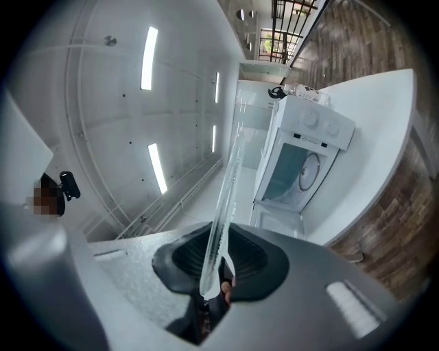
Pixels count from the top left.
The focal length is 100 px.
Q: Is the distance from the camera to the point at (274,135) smaller than the distance from the camera to the point at (173,88)?
A: yes
Q: Estimate the distance from the camera to the point at (173,150). Report lengths in centimetres. No need to be exact.
A: 335
Q: Find the distance between the point at (231,103) and the camera. Report lengths in centimetres. No need to be exact.
A: 424
Q: what is distance of the point at (182,153) to the camera
Report lengths in centimetres. No need to be exact.
A: 381
Q: In this picture, how far from the camera is the point at (299,104) (centimetres)? No need to be exact.
A: 19
Q: Please tell me the depth of the point at (127,180) as seen from the camera. Report lengths in centimetres. No need to be exact.
A: 197
